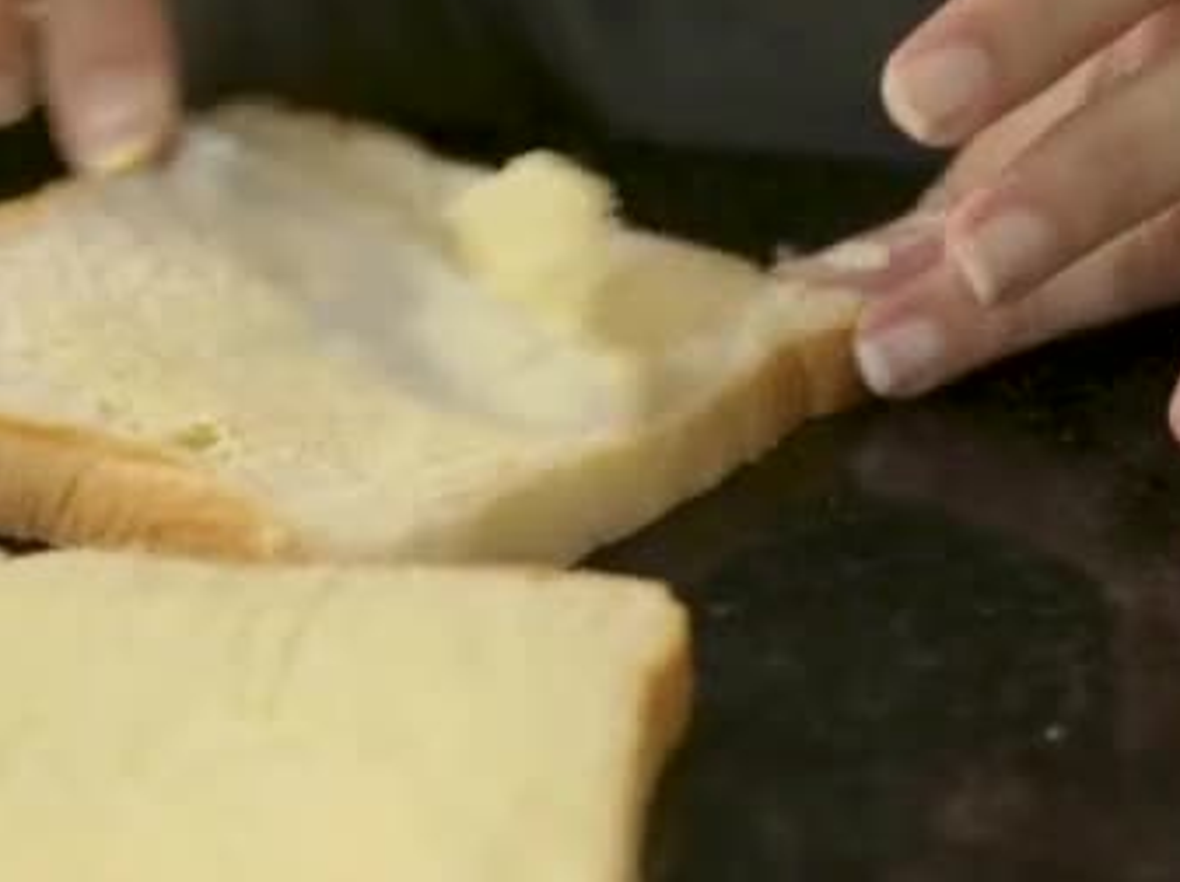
Looking through the camera, the slice of white bread @ <271, 358> is about 59.8 centimeters away.
A straight line from the spot at <358, 54> to the slice of white bread @ <271, 358> would be 17.6 centimeters long.
The real-world distance between the pat of butter @ <537, 236> and the spot at <411, 414> is approximately 3.5 centimeters.
The spot at <554, 439> has a depth from the camera of 57.1 centimeters.
